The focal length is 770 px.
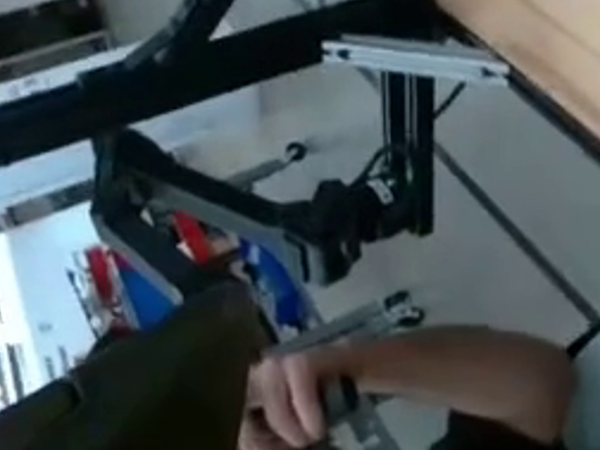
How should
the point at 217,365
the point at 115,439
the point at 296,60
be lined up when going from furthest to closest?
the point at 296,60 → the point at 217,365 → the point at 115,439

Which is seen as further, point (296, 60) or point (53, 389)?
point (296, 60)

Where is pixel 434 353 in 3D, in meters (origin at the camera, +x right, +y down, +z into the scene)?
(0.128, 0.120, 0.729)

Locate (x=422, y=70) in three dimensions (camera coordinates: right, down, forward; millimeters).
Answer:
(99, -124, 612)

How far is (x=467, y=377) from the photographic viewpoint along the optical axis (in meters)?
0.75

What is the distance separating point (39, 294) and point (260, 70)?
4600 millimetres

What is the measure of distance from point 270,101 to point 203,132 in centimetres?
44.7

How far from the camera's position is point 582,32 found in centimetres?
48.3

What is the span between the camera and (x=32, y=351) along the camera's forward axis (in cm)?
479.8

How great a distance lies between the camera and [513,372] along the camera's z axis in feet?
2.57

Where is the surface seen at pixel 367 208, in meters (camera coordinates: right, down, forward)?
(0.073, -0.018, 0.819)

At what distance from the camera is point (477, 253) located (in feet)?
9.46

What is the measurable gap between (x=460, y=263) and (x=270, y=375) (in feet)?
8.33

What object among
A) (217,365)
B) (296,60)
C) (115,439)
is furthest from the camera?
(296,60)

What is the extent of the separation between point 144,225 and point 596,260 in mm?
1677

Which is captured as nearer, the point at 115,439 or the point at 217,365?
the point at 115,439

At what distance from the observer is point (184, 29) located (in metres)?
0.58

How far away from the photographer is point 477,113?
8.169 feet

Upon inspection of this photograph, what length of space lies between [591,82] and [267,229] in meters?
0.40

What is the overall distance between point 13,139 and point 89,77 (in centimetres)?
7.0

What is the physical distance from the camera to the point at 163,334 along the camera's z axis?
8.9cm

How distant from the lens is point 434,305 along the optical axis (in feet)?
11.40
